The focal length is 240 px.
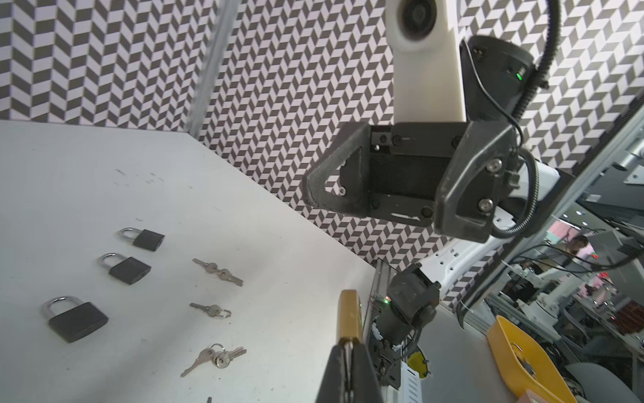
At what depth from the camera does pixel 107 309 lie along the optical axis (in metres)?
0.287

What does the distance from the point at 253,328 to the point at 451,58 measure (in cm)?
36.6

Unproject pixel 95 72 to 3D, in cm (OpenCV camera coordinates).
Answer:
(-46.5, -24.5, 57.5)

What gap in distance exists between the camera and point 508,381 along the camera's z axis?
0.509 m

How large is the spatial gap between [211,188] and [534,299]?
1.418 m

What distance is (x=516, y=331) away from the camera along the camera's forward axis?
0.657 m

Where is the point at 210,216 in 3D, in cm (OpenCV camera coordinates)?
(-22.2, 3.3, 51.4)

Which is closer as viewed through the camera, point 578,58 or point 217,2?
point 578,58

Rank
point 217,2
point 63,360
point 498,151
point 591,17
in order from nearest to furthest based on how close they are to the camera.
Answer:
point 498,151 < point 63,360 < point 591,17 < point 217,2

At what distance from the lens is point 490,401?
17.55 inches

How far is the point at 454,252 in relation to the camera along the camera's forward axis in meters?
0.411

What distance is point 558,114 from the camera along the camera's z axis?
1.842ft

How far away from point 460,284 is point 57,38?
1.039 meters

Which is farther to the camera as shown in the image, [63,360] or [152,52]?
[152,52]

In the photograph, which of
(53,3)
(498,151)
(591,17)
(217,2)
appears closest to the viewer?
(498,151)

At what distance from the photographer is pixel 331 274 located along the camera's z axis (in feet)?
1.828

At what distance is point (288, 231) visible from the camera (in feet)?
2.033

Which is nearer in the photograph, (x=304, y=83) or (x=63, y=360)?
(x=63, y=360)

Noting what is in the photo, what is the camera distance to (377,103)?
27.01 inches

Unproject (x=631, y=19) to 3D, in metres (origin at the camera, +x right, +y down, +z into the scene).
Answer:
(0.666, -0.372, 0.497)

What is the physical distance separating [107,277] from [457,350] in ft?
2.217

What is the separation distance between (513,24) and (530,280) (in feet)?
3.142

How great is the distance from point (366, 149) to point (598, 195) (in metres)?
0.833
